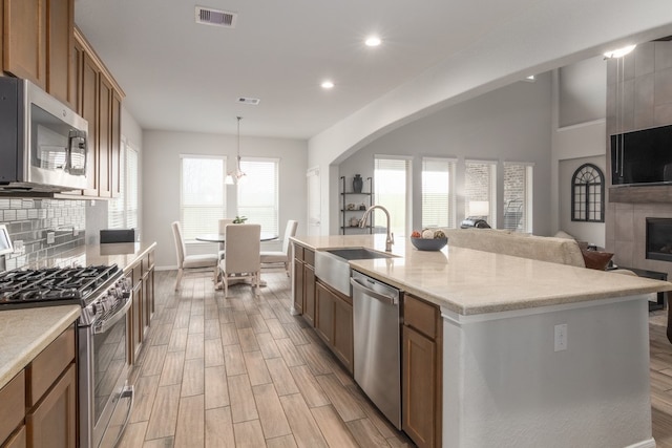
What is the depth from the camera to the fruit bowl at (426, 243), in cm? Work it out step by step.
Edges: (411, 242), (447, 242)
Actual span parallel to the image plane: about 29.2 cm
Span in the image = 447 - 411 = 36 px
Focal length: about 390 px
Distance from the camera = focal length * actual span / span in the image = 390 * 29.2 / 36 = 316.3 cm
